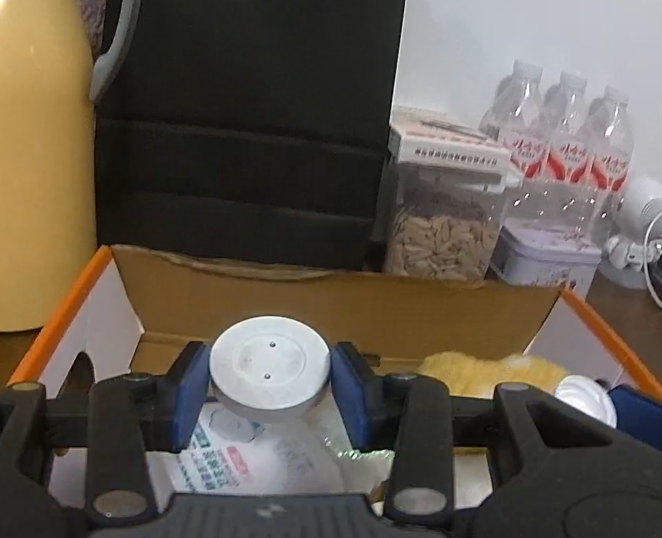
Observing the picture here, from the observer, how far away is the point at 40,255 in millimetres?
306

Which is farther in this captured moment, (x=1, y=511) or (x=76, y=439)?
(x=76, y=439)

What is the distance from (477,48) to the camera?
0.502m

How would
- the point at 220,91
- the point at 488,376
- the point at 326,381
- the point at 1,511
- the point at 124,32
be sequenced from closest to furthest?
the point at 1,511 < the point at 326,381 < the point at 488,376 < the point at 124,32 < the point at 220,91

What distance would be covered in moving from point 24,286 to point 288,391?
256 millimetres

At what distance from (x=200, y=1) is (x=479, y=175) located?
27.4cm

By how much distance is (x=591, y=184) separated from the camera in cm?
52.5

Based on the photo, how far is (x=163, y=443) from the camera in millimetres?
99

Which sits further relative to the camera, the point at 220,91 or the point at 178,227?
the point at 178,227

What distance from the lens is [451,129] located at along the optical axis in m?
0.442

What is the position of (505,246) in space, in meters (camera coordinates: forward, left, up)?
(0.485, -0.173, 0.020)

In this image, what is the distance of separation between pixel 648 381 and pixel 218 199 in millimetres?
363

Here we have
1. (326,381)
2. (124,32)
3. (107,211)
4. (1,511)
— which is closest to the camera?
(1,511)

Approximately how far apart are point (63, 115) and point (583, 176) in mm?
516

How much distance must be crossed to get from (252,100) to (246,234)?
11.8 centimetres

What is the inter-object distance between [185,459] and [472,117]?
48.6 centimetres

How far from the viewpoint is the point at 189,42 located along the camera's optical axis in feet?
1.260

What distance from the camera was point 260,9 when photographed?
375 millimetres

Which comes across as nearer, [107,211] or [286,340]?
[286,340]

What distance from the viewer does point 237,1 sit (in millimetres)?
372

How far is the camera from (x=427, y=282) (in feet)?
1.107

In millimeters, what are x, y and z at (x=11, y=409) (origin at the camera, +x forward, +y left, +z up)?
(81, 60, -28)

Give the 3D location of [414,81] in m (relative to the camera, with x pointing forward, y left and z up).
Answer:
(0.516, -0.093, 0.198)
